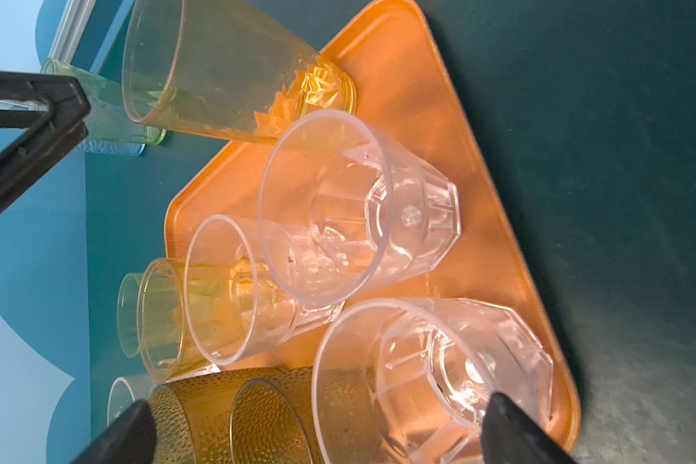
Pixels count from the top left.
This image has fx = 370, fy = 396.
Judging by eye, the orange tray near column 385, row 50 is 0.261 meters from the camera.
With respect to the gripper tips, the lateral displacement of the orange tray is 0.057 meters right.
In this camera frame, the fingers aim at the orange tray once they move up.
